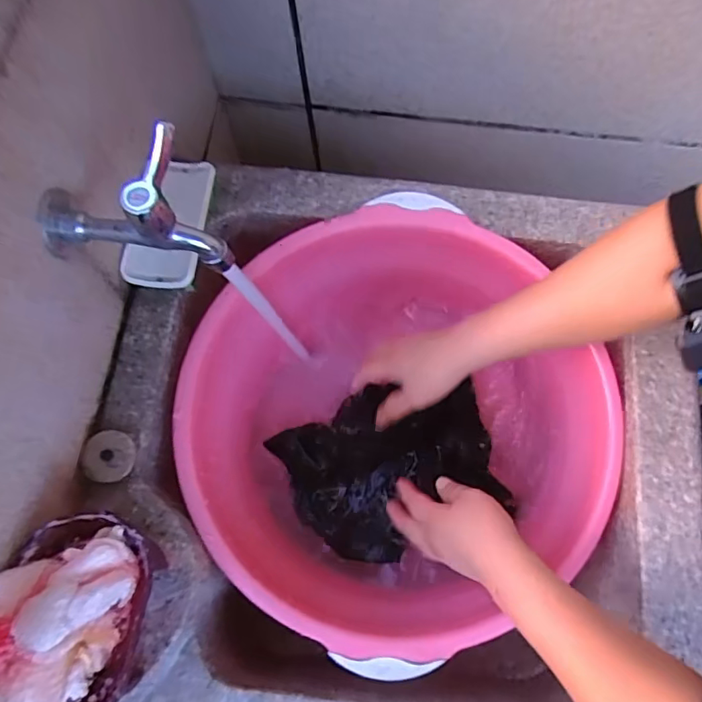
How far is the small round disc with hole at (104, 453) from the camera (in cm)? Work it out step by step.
Edges: (79, 457), (136, 457)
Real span ≈ 5.0 cm
Apparent span = 136 - 79 = 57 px
Focal length ≈ 530 px
Distance from the camera = focal length × real span / apparent span = 530 × 5.0 / 57 = 46.5 cm
